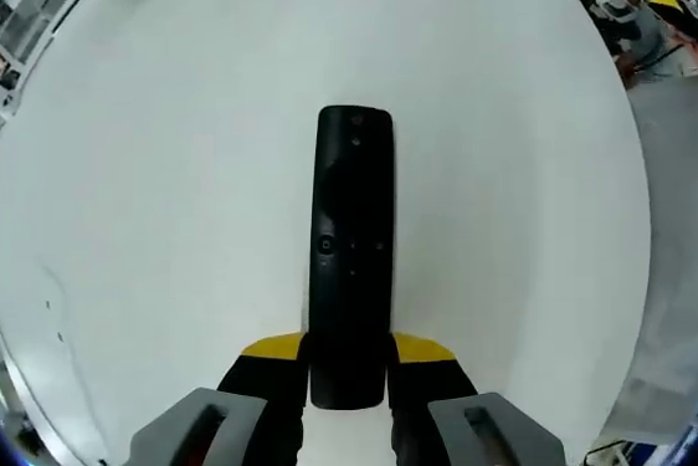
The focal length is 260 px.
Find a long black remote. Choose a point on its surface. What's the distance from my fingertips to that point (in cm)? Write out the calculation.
Where the fingertips would meet: pixel (344, 304), depth ≈ 12.4 cm
Long black remote: pixel (353, 175), depth ≈ 11.0 cm
Forward = object depth − fingertip depth = 11.0 − 12.4 = -1.4 cm
Right of the fingertips ≈ 0.4 cm
Down from the fingertips ≈ -6.2 cm
Total distance = √(forward² + right² + down²) = √((-1.4)² + 0.4² + (-6.2)²) = 6.4 cm
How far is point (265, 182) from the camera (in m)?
0.128
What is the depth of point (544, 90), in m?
0.143
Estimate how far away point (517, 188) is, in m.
0.132
